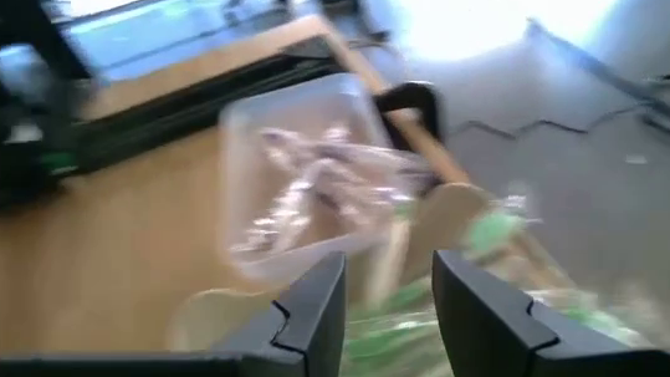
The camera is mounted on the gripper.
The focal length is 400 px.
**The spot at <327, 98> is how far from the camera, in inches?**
14.7 inches

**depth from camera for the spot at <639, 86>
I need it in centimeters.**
158.3 centimeters

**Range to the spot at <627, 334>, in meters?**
0.152 meters

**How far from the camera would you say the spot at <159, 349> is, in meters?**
0.303 meters

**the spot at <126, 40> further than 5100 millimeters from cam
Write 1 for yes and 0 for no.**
0

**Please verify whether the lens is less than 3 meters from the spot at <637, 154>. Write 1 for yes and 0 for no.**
1

